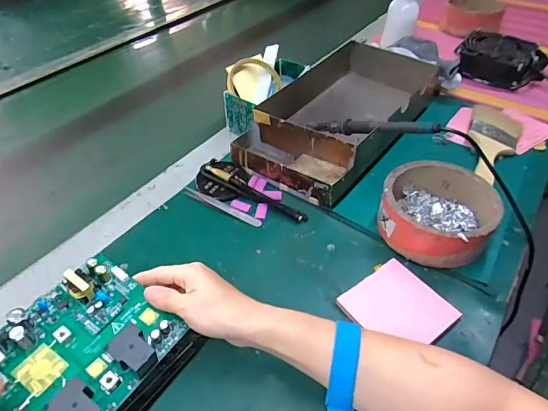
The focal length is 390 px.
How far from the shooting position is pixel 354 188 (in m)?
0.510

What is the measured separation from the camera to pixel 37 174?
57.4 cm

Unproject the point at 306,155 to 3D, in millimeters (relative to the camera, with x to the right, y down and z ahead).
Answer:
(43, -66, 517)

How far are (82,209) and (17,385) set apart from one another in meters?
0.303

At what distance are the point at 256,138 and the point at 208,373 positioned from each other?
325 mm

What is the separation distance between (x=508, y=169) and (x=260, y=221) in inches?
13.88

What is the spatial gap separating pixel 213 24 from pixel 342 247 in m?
1.175

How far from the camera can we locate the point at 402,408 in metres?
0.290

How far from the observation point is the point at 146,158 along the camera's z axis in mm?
612

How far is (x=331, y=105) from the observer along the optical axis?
64.0 cm

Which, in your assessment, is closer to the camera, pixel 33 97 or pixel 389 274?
pixel 389 274

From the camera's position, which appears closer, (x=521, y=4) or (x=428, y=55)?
(x=428, y=55)

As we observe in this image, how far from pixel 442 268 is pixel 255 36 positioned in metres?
0.779

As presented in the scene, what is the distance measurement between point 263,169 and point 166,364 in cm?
26.7

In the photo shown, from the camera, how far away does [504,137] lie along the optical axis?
1.795ft

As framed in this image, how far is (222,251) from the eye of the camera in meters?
0.452

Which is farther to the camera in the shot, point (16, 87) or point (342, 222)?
point (16, 87)

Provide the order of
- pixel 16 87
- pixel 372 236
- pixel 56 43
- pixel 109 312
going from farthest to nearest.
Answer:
pixel 56 43, pixel 16 87, pixel 372 236, pixel 109 312

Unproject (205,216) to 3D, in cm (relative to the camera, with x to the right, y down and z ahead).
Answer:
(-8.5, 1.4, 48.7)

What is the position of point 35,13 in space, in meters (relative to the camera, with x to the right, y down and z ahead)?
(-0.600, -0.481, 0.991)

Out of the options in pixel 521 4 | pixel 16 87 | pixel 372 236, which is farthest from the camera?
pixel 521 4

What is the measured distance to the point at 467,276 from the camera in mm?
416

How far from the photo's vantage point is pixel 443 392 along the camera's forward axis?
278 millimetres
